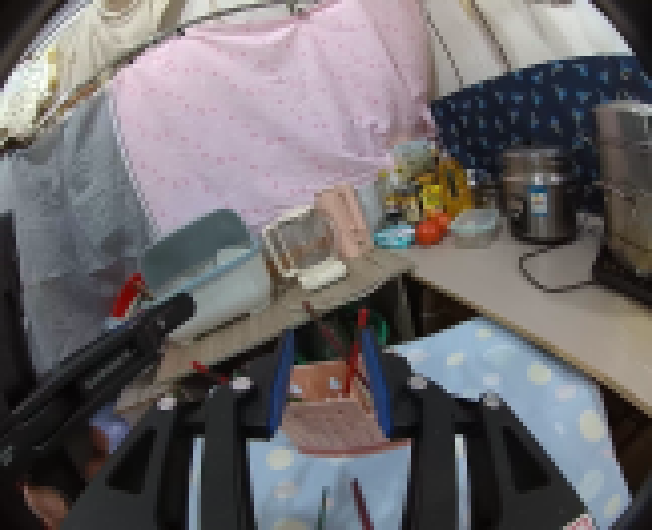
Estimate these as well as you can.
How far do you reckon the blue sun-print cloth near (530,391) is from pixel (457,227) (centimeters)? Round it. 51
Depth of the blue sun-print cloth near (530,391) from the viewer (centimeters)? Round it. 26
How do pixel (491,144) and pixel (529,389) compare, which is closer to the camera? pixel (529,389)
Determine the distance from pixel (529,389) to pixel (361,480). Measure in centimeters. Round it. 28
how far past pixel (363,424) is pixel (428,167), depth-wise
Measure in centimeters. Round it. 75
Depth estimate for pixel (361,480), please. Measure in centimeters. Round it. 26
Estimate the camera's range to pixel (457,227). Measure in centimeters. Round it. 66
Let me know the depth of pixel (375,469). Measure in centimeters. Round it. 27
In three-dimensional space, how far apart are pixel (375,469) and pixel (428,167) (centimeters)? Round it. 114
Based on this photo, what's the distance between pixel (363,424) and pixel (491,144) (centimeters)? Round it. 107
